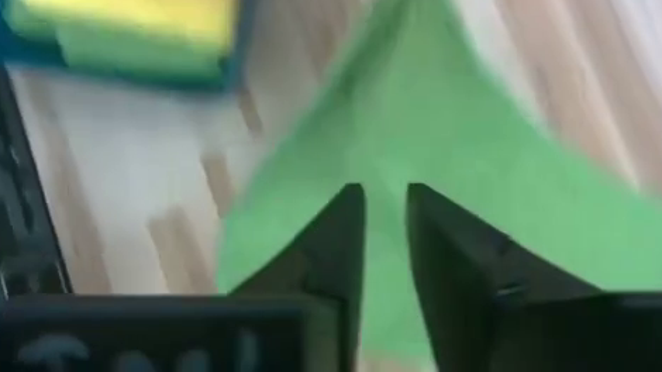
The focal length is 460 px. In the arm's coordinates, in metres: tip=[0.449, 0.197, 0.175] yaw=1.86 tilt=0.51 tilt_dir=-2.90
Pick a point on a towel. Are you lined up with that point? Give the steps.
Towel: at (454, 133)
Spot straight below the gripper: (352, 194)
Offset right in the picture ≈ 0.067 m
Offset up in the picture ≈ 0.040 m
Picture right, in the arm's axes = (cos(yaw), sin(yaw)) = (cos(1.86), sin(1.86)) = (-0.285, 0.958)
Picture up, in the arm's axes = (-sin(yaw), cos(yaw)) = (-0.958, -0.285)
Move = offset right × picture right + offset up × picture up = 0.067 × (-0.285, 0.958) + 0.040 × (-0.958, -0.285) = (-0.057, 0.053) m
Target = tip + move = (0.449, 0.197) + (-0.057, 0.053) = (0.392, 0.250) m
Distance to move = √((-0.057)² + 0.053²) = 0.078 m
Lined up (within 0.02 m)? 0.078 ≥ 0.02, so no
